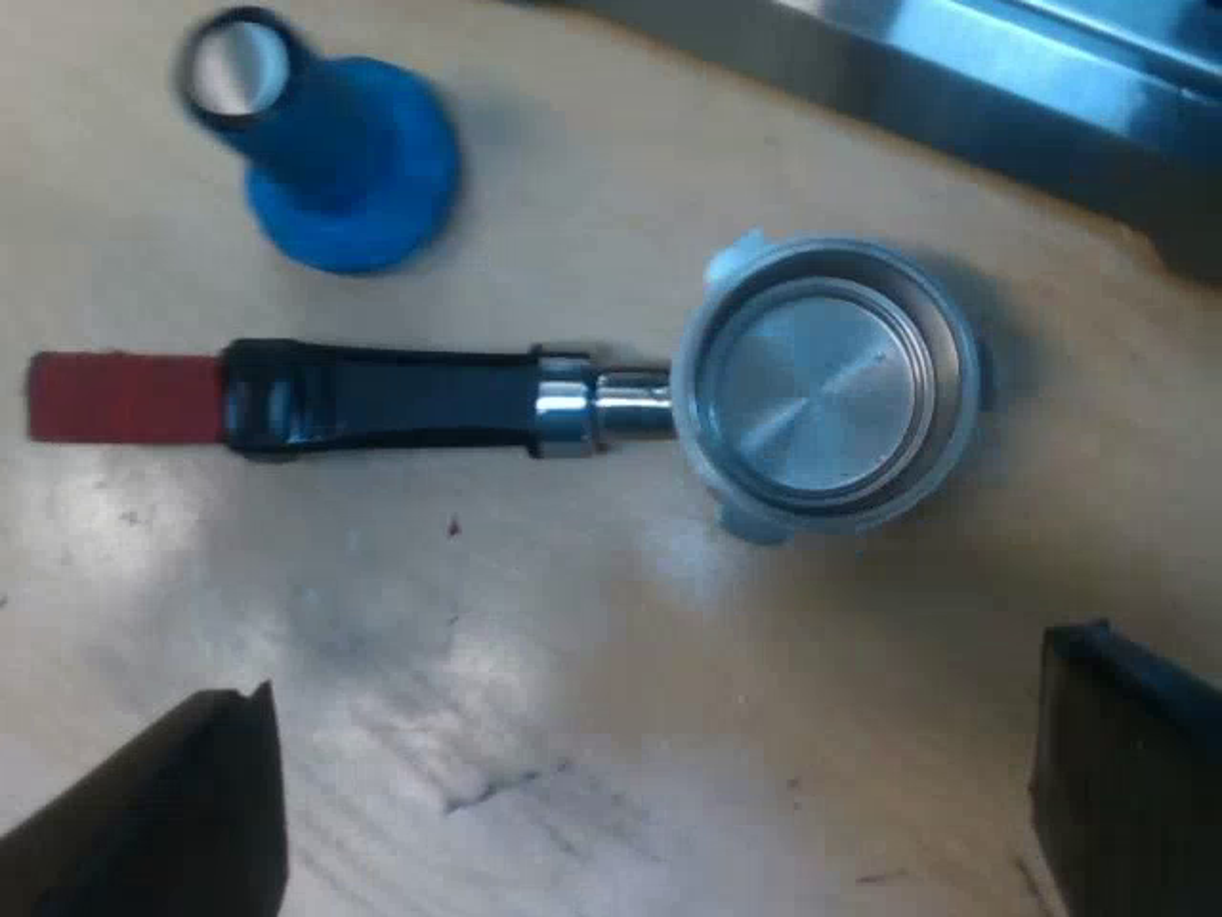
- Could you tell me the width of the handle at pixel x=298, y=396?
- roughly 2.1 centimeters
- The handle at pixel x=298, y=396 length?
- It measures roughly 6.7 centimeters.
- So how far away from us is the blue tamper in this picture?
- 23.8 centimeters from the camera.
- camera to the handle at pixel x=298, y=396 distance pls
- I'd say 24.9 centimeters.
